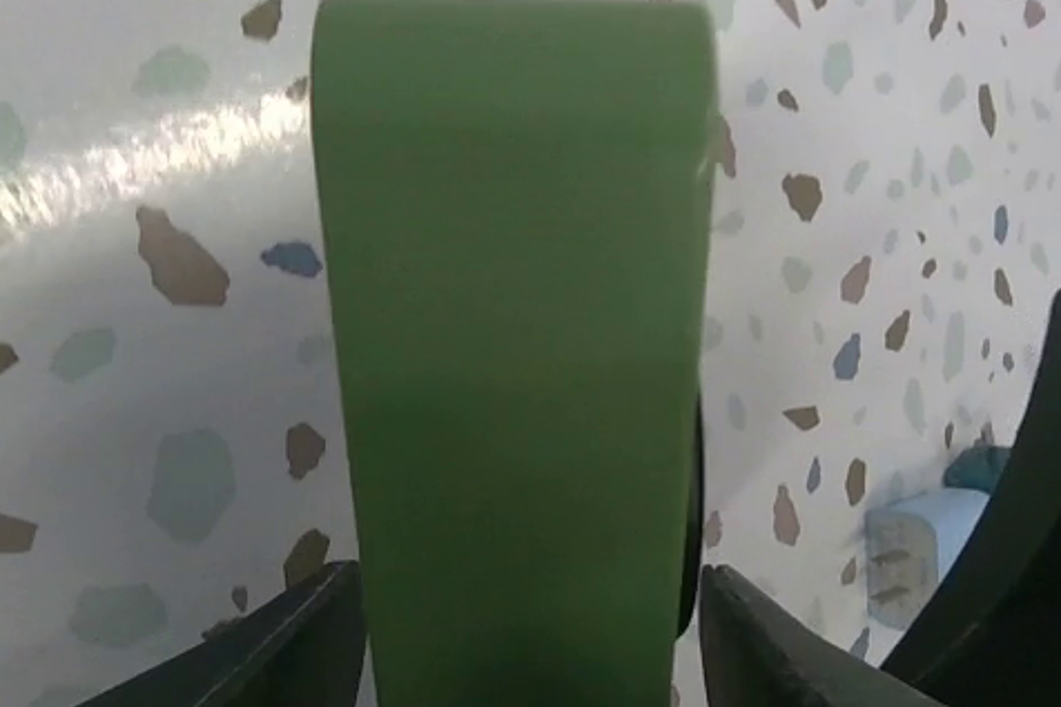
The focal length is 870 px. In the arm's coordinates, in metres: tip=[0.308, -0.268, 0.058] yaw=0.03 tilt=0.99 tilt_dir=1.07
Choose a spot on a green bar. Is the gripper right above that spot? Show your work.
Green bar: pixel (522, 456)
Spot straight below the gripper: (396, 543)
Gap right in the picture ~ -0.036 m, ignoring height (the point only appears right of the landing spot because of the viewpoint)
Gap up in the picture ~ 0.024 m
Picture right, in the arm's axes = (cos(yaw), sin(yaw)) = (cos(0.03), sin(0.03)) = (1.000, 0.030)
Picture up, in the arm's axes = (-sin(yaw), cos(yaw)) = (-0.030, 1.000)
Move = gap right * picture right + gap up * picture up = -0.036 * (1.000, 0.030) + 0.024 * (-0.030, 1.000) = (-0.037, 0.023) m
Target = tip + move = (0.308, -0.268) + (-0.037, 0.023) = (0.271, -0.245) m
Distance to move = sqrt((-0.037)**2 + 0.023**2) = 0.044 m
Lined up (within 0.02 m)? 0.044 >= 0.02, so no
